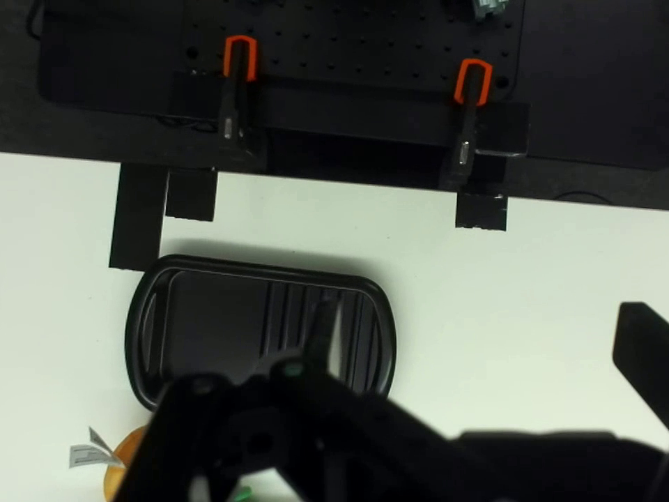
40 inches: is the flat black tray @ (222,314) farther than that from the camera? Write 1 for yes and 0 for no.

0

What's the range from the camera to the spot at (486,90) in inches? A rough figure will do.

Approx. 17 inches.

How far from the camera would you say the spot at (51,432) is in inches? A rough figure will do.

Approx. 21 inches.

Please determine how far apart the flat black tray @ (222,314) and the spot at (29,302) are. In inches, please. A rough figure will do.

Approx. 8 inches.

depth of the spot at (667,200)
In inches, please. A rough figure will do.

Approx. 50 inches.

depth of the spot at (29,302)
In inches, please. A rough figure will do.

Approx. 22 inches.

